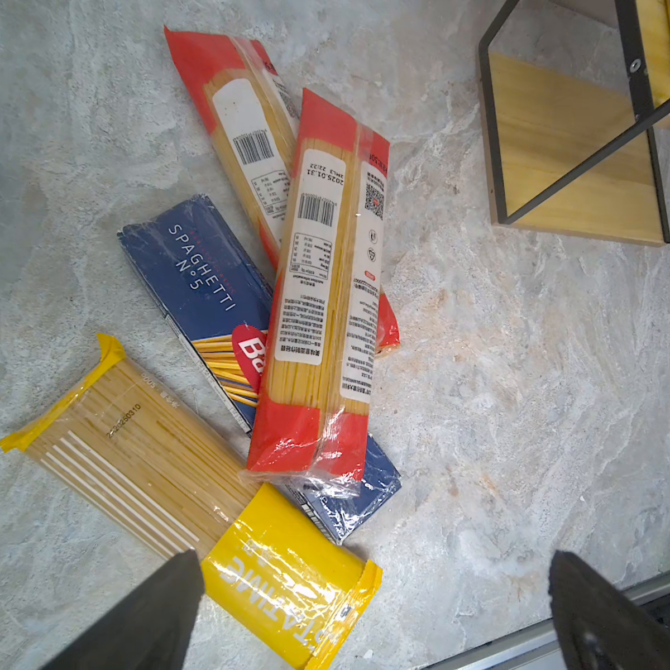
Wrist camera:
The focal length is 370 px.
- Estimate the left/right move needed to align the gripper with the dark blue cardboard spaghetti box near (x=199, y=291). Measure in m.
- 0.131 metres to the left
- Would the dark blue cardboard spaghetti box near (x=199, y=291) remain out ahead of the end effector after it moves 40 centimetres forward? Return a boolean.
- false
